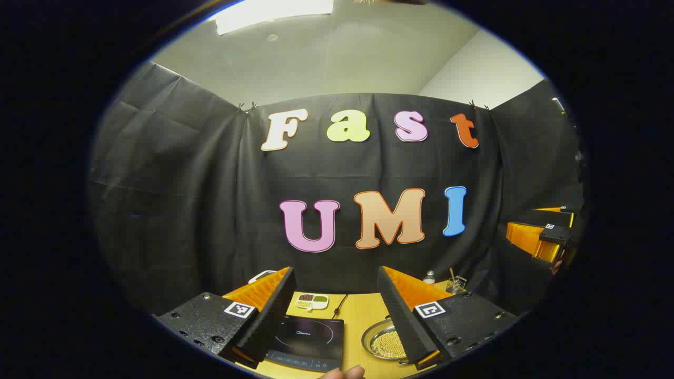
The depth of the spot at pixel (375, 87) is 1191 millimetres.
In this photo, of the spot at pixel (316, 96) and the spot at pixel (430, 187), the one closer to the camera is the spot at pixel (430, 187).
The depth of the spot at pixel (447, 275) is 723 millimetres.
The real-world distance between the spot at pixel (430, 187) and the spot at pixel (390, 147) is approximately 308 millimetres.
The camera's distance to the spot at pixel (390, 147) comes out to 799 millimetres.
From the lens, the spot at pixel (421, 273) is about 737 millimetres away.
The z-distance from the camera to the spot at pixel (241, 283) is 698 millimetres.
